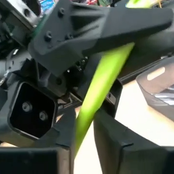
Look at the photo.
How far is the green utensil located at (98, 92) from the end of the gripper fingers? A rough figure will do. 2 cm
